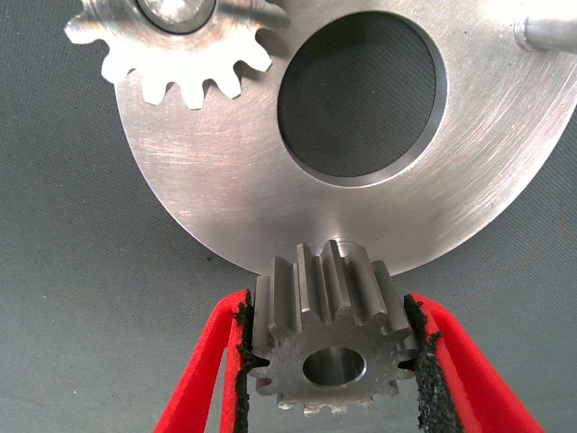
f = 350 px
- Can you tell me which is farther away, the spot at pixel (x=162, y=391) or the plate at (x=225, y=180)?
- The spot at pixel (x=162, y=391).
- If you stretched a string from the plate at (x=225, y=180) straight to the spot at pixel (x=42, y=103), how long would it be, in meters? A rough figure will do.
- 0.06 meters.
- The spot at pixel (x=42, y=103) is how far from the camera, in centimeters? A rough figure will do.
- 10 centimeters.
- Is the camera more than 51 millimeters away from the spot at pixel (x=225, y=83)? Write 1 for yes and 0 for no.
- 1
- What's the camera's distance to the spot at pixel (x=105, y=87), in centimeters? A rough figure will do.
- 10 centimeters.
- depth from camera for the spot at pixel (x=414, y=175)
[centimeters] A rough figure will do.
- 12 centimeters.
